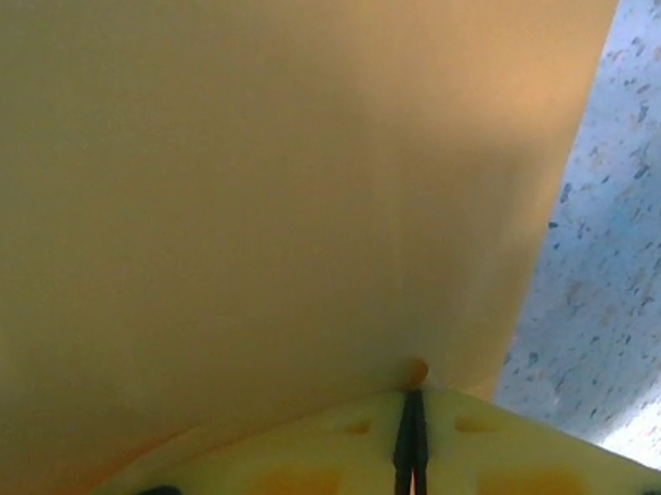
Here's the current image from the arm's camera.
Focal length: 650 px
**Question:** Need depth of the sheet located at (x=201, y=83) from the camera.
1: 3.0 inches
2: 2.1 inches
**Answer:** 2

**Question:** Based on this wrist cam shot, is the sheet located at (x=201, y=83) left of where the TCP is now?
1: Yes
2: No
**Answer:** 1

**Question:** In this wrist-cam shot, should you move up or down to point straight at the sheet located at (x=201, y=83)?
1: up
2: down
**Answer:** 1

